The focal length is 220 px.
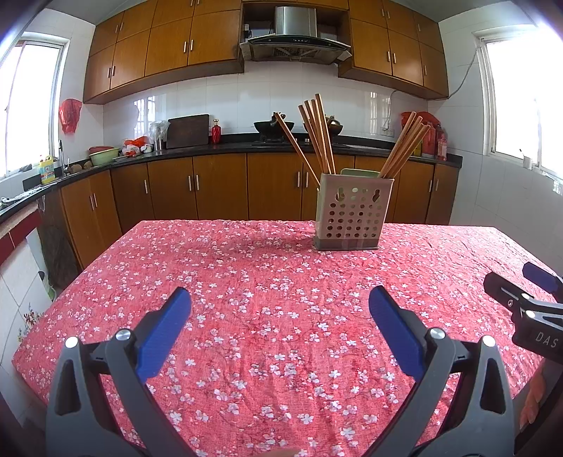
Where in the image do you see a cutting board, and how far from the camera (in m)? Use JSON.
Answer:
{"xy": [187, 130], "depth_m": 1.655}

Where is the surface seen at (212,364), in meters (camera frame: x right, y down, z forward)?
(-0.066, 0.131, 0.174)

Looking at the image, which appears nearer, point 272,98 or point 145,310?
point 145,310

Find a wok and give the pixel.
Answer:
(273, 126)

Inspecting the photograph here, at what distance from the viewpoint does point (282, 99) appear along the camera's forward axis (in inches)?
65.88

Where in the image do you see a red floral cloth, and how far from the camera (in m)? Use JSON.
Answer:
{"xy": [267, 281], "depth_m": 0.303}

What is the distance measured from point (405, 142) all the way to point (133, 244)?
1.784 ft

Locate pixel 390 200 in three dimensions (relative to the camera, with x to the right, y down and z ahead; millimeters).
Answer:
(863, -226, 1536)

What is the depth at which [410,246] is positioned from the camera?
403 millimetres

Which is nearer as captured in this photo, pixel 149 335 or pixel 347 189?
pixel 149 335

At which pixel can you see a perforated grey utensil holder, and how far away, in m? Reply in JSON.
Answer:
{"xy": [352, 211], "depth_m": 0.356}

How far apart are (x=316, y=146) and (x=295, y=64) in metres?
1.85

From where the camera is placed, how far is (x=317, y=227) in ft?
1.27

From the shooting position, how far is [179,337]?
0.20 metres

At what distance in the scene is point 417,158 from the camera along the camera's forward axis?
1384 mm

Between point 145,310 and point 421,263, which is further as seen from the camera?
point 421,263

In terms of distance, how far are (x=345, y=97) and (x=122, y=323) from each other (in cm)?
216.1

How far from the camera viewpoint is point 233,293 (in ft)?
0.90

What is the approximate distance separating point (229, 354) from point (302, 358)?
7.3cm

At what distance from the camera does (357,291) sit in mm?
280

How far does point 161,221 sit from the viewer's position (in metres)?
0.49
